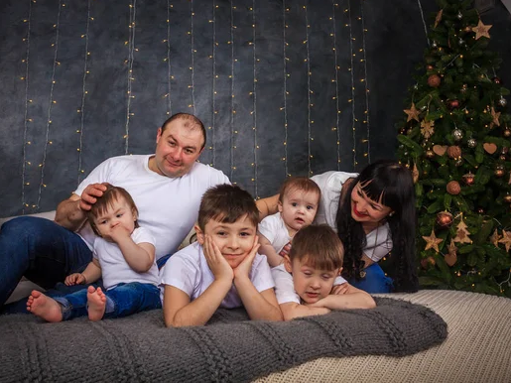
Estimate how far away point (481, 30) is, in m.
3.477
